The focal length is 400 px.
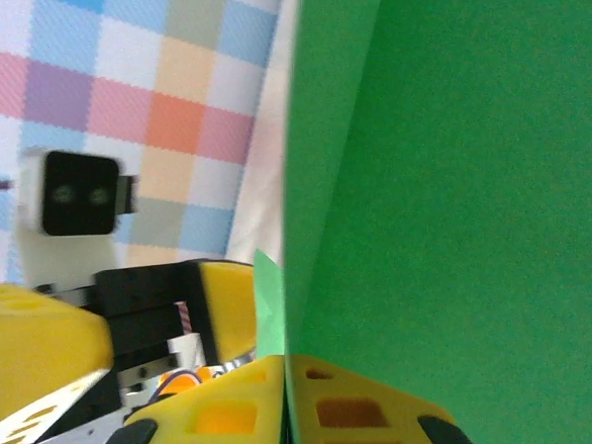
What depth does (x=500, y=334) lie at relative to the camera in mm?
141

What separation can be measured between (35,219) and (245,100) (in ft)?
1.833

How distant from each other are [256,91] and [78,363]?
653 millimetres

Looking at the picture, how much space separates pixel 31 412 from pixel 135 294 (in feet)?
0.340

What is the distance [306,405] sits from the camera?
67 mm

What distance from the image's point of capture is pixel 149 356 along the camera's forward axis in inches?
8.64

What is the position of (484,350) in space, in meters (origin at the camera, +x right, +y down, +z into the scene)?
(0.067, 0.046, 0.142)

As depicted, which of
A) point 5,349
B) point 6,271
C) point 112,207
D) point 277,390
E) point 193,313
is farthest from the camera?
point 6,271

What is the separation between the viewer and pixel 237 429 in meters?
0.071

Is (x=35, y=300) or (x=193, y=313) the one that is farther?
(x=193, y=313)

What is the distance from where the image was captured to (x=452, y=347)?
0.142 meters

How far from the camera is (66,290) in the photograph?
19.7cm

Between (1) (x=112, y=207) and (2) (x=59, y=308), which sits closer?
(2) (x=59, y=308)

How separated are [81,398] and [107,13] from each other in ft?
1.953

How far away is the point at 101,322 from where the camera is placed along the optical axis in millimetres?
116

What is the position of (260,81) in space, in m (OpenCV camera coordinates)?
(-0.064, -0.248, 0.702)

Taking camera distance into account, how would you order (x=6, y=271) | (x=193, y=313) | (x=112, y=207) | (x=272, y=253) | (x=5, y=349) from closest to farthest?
(x=5, y=349)
(x=112, y=207)
(x=193, y=313)
(x=272, y=253)
(x=6, y=271)

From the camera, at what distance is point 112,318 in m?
0.200

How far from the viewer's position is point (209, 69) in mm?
662

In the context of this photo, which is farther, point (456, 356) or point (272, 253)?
point (272, 253)

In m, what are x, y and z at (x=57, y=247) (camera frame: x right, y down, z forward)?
(-0.123, 0.013, 0.198)

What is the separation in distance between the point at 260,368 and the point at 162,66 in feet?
2.136

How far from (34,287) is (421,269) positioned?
0.183 meters
